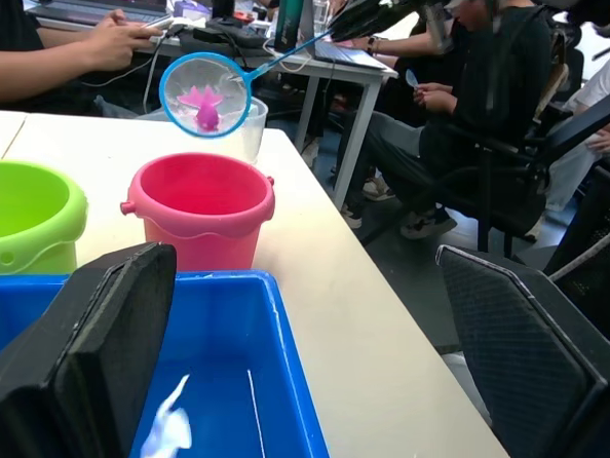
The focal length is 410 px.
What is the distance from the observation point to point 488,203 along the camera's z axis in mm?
1165

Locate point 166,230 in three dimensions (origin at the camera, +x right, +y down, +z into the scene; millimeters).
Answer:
(-90, 2, 261)

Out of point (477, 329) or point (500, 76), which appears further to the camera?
point (500, 76)

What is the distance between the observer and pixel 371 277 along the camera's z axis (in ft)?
1.246

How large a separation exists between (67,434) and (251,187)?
0.270m

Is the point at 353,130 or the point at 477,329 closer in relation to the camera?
the point at 477,329

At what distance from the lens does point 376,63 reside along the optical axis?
1.249 m

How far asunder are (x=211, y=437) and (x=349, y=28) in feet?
0.999

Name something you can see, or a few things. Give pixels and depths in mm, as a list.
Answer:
- chair (542, 357): 62 mm

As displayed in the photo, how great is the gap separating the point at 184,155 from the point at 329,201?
0.219m

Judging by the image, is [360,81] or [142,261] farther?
[360,81]

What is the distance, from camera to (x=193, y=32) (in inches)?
40.64

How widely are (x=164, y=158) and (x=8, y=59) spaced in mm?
699

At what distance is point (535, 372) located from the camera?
0.206 feet

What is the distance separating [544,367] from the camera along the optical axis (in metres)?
0.061

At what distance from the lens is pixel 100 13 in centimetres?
105.6

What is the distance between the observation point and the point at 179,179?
0.313 meters

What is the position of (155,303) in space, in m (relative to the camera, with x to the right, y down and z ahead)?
(-0.030, 0.015, 0.079)
